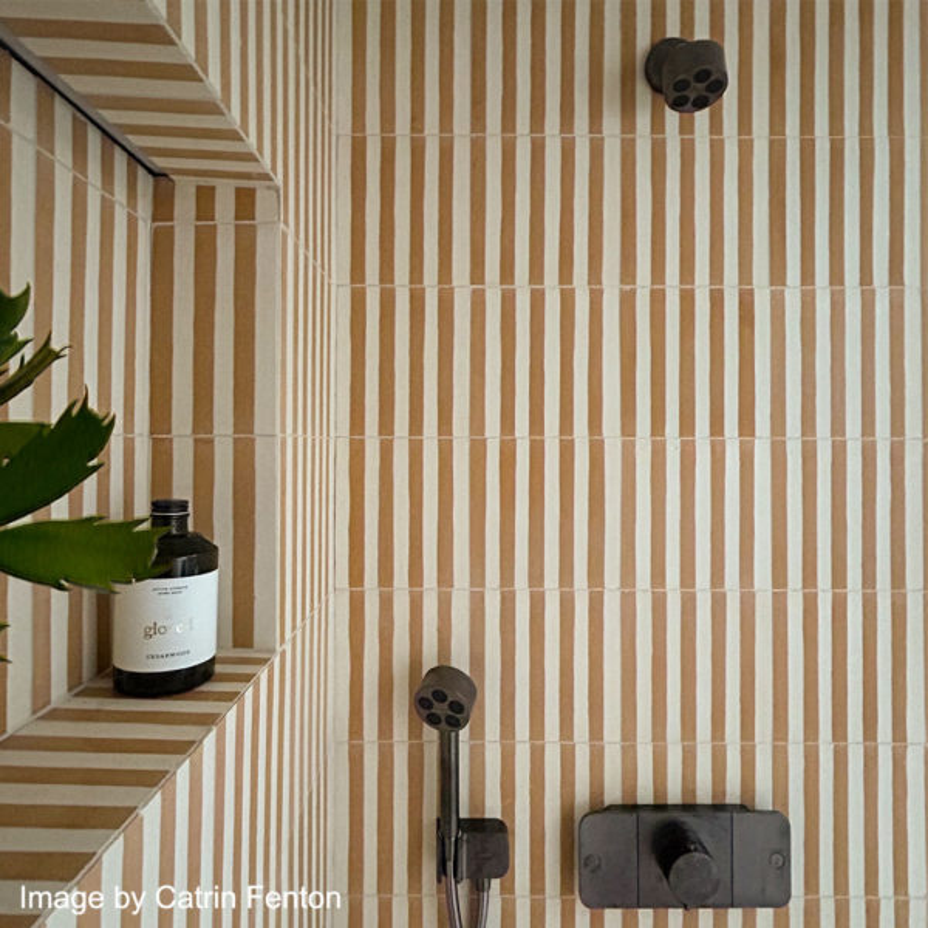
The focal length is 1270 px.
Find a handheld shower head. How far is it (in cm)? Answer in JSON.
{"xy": [446, 698], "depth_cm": 152.3}
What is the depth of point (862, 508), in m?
1.646
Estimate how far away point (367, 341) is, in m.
1.642
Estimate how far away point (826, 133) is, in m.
1.647
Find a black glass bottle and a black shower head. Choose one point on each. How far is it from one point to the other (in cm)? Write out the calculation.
Black glass bottle: at (169, 613), depth: about 119.7 cm
Black shower head: at (687, 73), depth: about 152.9 cm
Difference in the image plane: about 82.0 cm
Depth difference = 152.9 - 119.7 = 33.2 cm
Total distance = sqrt(difference in the image plane^2 + depth difference^2) = sqrt(82.0^2 + 33.2^2) = 88.5 cm
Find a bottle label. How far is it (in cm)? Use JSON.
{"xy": [166, 624], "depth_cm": 119.8}
